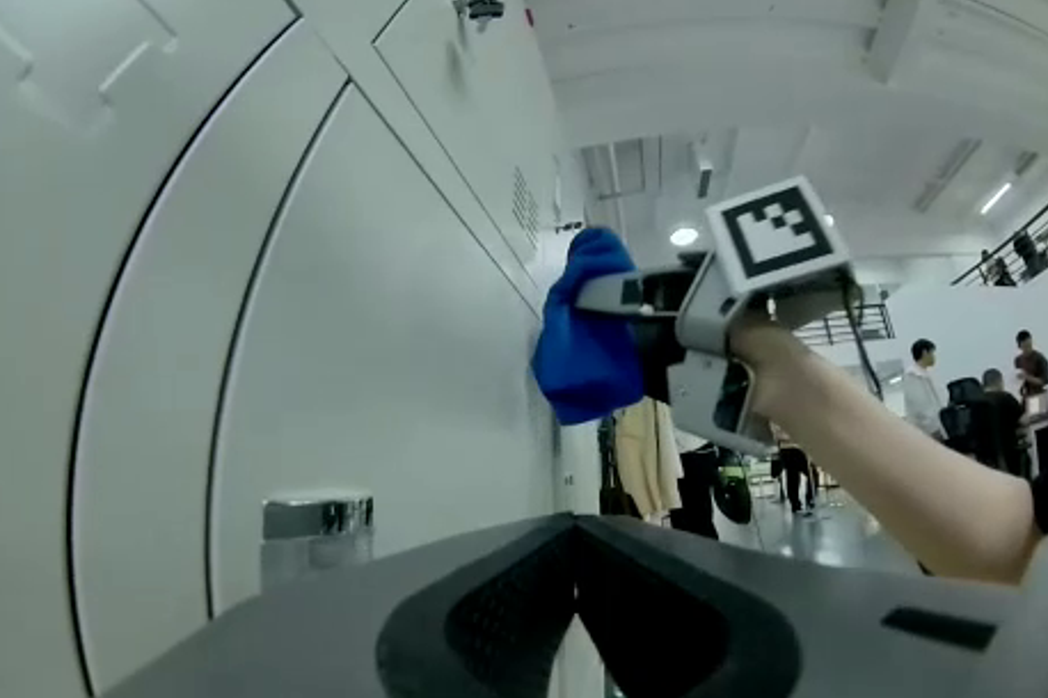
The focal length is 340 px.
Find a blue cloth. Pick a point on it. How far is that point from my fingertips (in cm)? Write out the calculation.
Where the fingertips would meet: pixel (594, 501), depth: about 11.0 cm
Blue cloth: pixel (586, 365), depth: about 24.6 cm
Forward = object depth - fingertip depth = 24.6 - 11.0 = 13.6 cm
Right of the fingertips: about 0.3 cm
Down from the fingertips: about -3.7 cm
Total distance = sqrt(forward^2 + right^2 + down^2) = sqrt(13.6^2 + 0.3^2 + (-3.7)^2) = 14.1 cm
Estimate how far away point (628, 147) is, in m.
4.057
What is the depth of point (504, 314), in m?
0.249
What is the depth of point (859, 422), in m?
0.166
